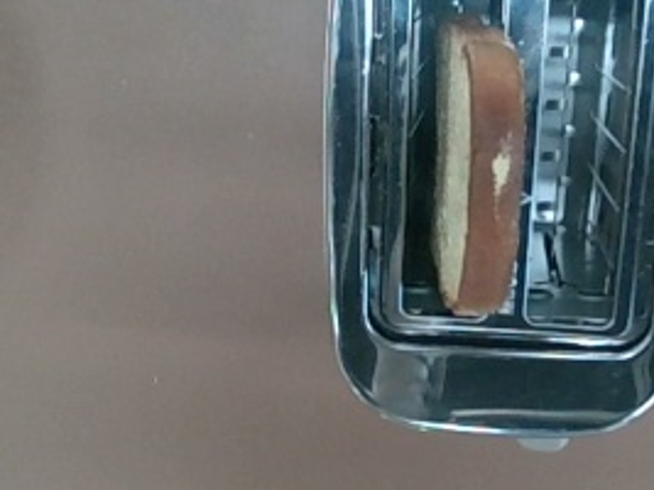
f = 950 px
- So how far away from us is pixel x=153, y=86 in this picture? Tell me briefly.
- Looks like 0.575 m.
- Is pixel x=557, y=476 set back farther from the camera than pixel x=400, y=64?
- yes
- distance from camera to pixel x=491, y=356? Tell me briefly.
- About 0.396 m from the camera.
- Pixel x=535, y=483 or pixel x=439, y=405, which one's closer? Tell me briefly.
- pixel x=439, y=405
